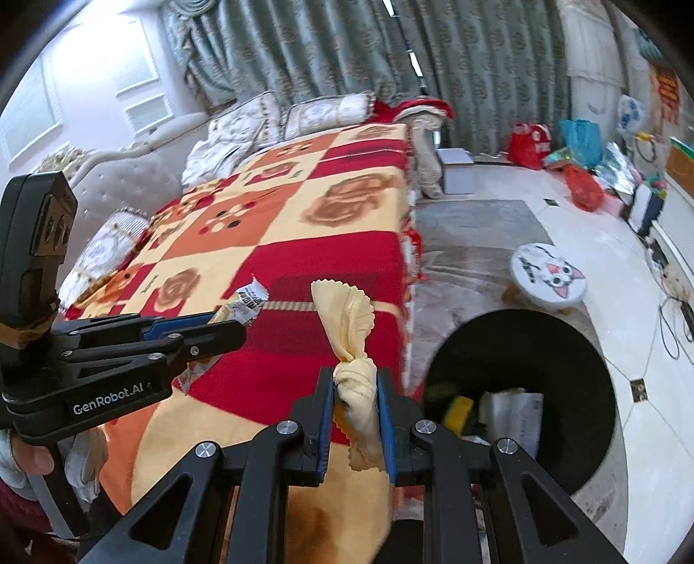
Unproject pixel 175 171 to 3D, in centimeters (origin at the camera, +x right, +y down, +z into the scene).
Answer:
(-120.8, -95.5, 139.5)

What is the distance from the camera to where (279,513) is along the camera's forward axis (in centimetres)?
4.8

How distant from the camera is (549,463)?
0.22 m

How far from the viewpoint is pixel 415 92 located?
1317 mm

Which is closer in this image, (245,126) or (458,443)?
(458,443)

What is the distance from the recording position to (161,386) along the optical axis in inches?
3.36

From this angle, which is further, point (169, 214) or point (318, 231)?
point (169, 214)

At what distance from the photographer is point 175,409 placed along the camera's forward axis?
0.24 meters

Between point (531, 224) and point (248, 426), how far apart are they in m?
1.35

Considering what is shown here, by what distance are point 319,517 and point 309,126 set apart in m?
1.82

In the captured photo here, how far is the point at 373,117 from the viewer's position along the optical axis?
1284 mm

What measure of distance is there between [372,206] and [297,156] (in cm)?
55.0

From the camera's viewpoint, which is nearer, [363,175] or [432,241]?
[363,175]

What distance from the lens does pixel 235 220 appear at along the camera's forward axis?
52.8 cm

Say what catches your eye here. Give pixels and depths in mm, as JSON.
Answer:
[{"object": "soft knotted yellow cloth", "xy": [353, 347], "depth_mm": 120}]

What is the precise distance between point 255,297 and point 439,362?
180 mm

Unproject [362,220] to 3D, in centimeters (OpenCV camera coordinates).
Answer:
(2.1, -13.2, 38.8)

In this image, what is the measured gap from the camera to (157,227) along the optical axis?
1.00 metres
